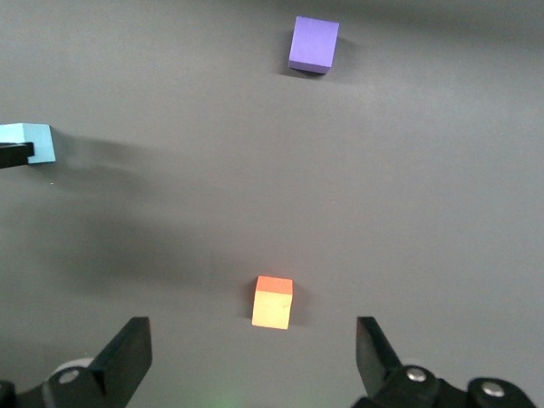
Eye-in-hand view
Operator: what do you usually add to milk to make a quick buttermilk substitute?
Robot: lemon juice or vinegar
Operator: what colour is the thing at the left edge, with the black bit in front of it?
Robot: light blue
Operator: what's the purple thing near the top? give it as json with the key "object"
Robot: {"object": "block"}
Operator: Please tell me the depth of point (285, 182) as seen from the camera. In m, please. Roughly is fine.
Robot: approx. 0.59 metres
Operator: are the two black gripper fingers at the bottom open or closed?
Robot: open
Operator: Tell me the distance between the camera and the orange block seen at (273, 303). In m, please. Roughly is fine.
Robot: approx. 0.57 metres
